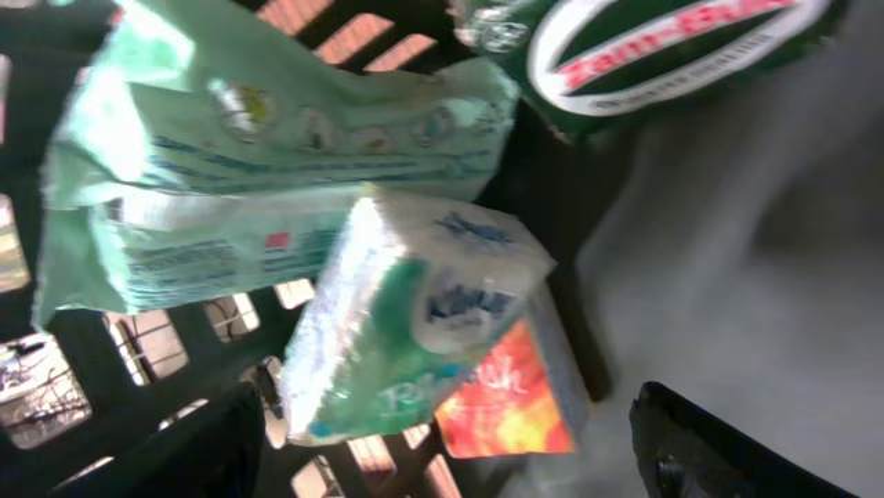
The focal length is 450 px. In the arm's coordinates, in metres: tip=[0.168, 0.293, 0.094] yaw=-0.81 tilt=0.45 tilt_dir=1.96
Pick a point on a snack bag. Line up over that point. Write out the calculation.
Snack bag: pixel (437, 267)
Going straight down, the gripper lands at: (485, 350)
Gap right in the picture ≈ -0.006 m
Gap up in the picture ≈ 0.029 m
Picture right, in the arm's axes = (cos(yaw), sin(yaw)) = (cos(-0.81), sin(-0.81)) = (0.689, -0.724)
Picture up, in the arm's axes = (-sin(yaw), cos(yaw)) = (0.724, 0.689)
Move = gap right × picture right + gap up × picture up = -0.006 × (0.689, -0.724) + 0.029 × (0.724, 0.689) = (0.017, 0.024) m
New position = tip + move = (0.168, 0.293) + (0.017, 0.024) = (0.185, 0.317) m
Distance to move = √(0.017² + 0.024²) = 0.029 m
Lined up before the move (within 0.02 m)? 0.029 ≥ 0.02, so no
